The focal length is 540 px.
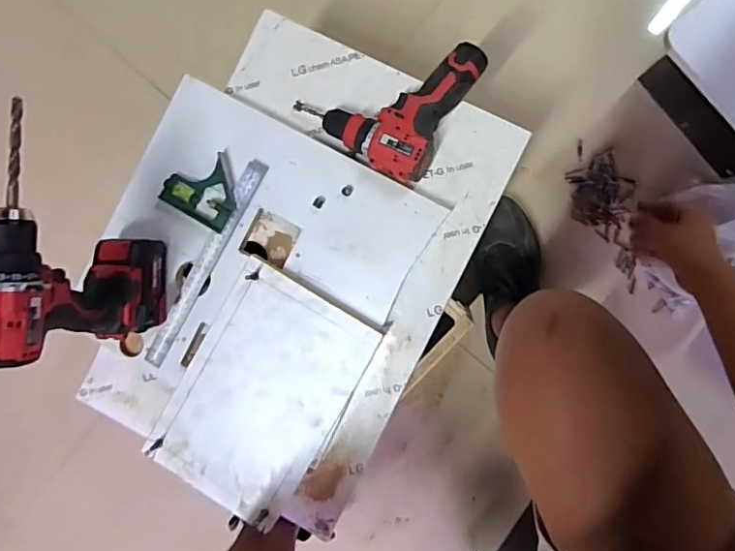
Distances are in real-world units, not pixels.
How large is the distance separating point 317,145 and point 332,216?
0.315 ft

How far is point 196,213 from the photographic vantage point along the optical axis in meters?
0.726

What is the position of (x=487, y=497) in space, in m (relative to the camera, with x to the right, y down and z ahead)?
(0.201, 0.359, 0.921)

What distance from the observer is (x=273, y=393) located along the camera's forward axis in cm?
71.4

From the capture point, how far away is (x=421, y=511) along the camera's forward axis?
94.7 cm

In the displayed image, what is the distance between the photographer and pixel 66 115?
1336 millimetres

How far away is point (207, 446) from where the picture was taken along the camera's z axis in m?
0.726

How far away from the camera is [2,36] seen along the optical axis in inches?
49.50

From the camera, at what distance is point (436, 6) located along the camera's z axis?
0.888m

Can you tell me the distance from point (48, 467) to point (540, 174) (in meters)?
1.109

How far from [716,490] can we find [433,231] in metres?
0.407

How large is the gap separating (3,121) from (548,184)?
1235 millimetres

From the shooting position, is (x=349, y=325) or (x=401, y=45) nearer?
(x=349, y=325)

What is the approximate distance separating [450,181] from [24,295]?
18.99 inches

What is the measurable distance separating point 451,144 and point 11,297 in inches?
20.03

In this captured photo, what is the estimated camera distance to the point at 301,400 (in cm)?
70.9

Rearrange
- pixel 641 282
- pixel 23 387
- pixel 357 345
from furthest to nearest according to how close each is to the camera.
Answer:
1. pixel 23 387
2. pixel 641 282
3. pixel 357 345

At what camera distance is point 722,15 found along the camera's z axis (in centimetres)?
61.2

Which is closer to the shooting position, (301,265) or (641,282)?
(301,265)

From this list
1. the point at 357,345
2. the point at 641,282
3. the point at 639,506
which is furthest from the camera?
the point at 641,282

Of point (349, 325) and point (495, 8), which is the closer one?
point (349, 325)

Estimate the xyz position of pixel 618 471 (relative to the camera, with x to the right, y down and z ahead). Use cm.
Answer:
(16.9, 12.9, 36.9)

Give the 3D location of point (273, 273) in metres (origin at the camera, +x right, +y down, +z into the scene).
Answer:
(-0.117, -0.006, 0.699)
